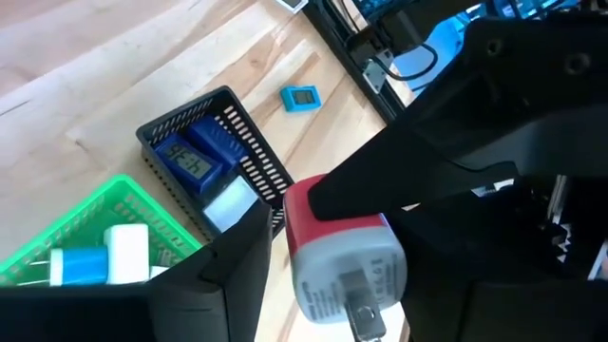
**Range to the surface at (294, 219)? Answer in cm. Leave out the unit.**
8.8

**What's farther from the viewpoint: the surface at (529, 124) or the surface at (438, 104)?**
surface at (438, 104)

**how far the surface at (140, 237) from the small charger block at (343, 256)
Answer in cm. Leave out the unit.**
22.5

